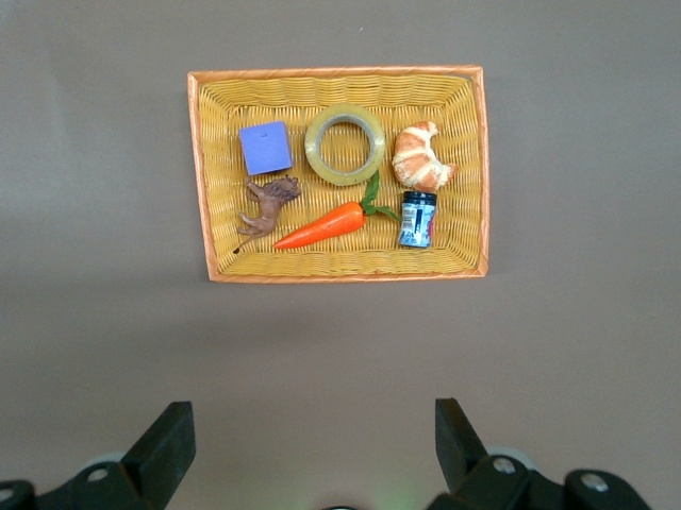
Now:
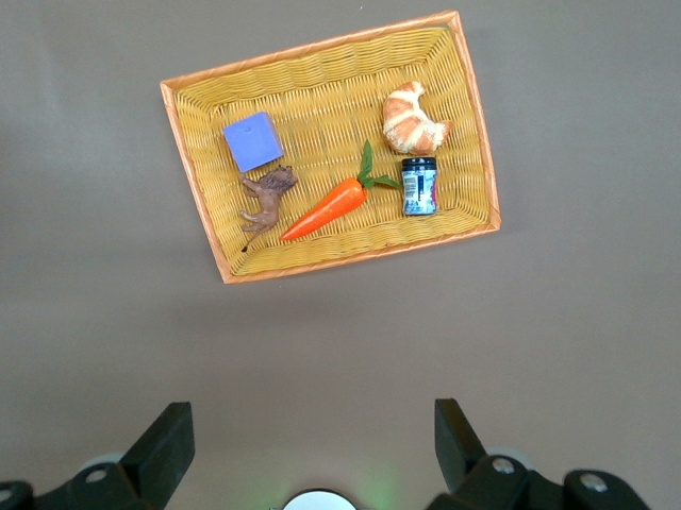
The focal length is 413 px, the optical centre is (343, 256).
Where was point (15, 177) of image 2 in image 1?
[23, 206]
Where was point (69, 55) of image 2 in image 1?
[77, 84]
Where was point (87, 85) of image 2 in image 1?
[96, 112]
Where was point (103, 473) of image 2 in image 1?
on the gripper
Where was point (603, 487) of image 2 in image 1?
on the gripper
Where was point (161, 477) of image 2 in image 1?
on the gripper
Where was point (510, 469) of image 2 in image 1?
on the gripper
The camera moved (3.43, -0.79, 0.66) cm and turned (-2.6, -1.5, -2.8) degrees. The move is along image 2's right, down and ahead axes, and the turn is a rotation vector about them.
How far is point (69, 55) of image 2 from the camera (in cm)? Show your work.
Same point in image 1: (77, 84)
Lens distortion: small
Without the rotation = (77, 84) rotated by (2.6, 1.5, 2.8) degrees = (96, 52)
Shift in x = 96 - 69 = 27 px
Pixels from centre = 96 - 343 = -247 px
Depth = (focal length * move right - pixels from centre * move ahead) / shift = (413 * 3.43 - (-247) * 0.66) / 27 = (1416.59 - (-163.02)) / 27 = 1579.61 / 27 = 58.5 cm
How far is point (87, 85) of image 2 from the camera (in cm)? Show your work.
Same point in image 1: (96, 112)
Lens distortion: small
Without the rotation = (96, 112) rotated by (2.6, 1.5, 2.8) degrees = (114, 81)
Shift in x = 114 - 87 = 27 px
Pixels from centre = 114 - 343 = -229 px
Depth = (focal length * move right - pixels from centre * move ahead) / shift = (413 * 3.43 - (-229) * 0.66) / 27 = (1416.59 - (-151.14)) / 27 = 1567.73 / 27 = 58.1 cm
